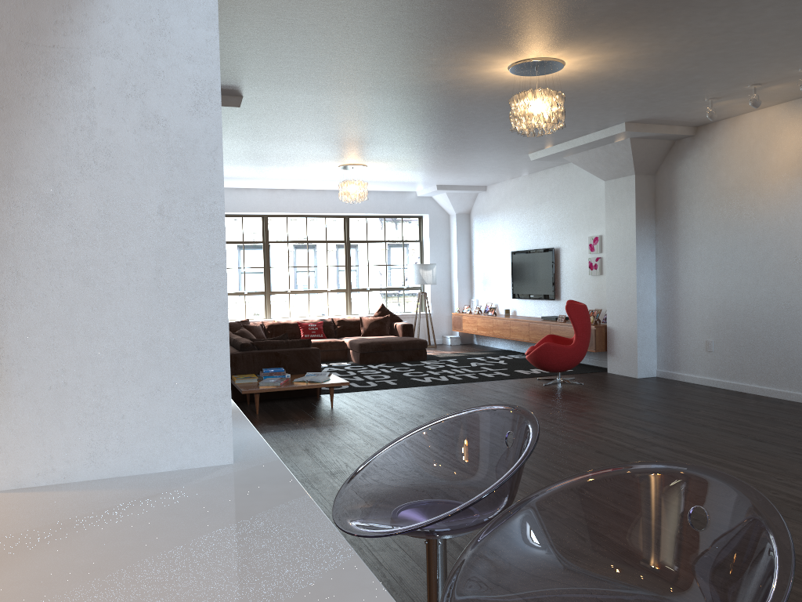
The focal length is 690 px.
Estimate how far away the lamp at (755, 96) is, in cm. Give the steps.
Edges: (751, 85), (758, 107)
Physical span ≈ 21.0 cm
Span in the image = sqrt((758 - 751)^2 + (107 - 85)^2) = 23 px
Depth = focal length * physical span / span in the image = 690 * 21.0 / 23 = 630.0 cm
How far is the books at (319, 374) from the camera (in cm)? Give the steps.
Edges: (305, 374), (330, 374)
Physical span ≈ 28.4 cm
Span in the image = 330 - 305 = 25 px
Depth = focal length * physical span / span in the image = 690 * 28.4 / 25 = 783.8 cm
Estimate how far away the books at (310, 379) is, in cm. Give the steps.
Edges: (294, 380), (329, 378)
Physical span ≈ 37.9 cm
Span in the image = sqrt((329 - 294)^2 + (380 - 378)^2) = 35 px
Depth = focal length * physical span / span in the image = 690 * 37.9 / 35 = 747.2 cm
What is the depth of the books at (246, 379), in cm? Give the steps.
Edges: (231, 379), (257, 378)
Physical span ≈ 28.3 cm
Span in the image = sqrt((257 - 231)^2 + (379 - 378)^2) = 26 px
Depth = focal length * physical span / span in the image = 690 * 28.3 / 26 = 751.0 cm
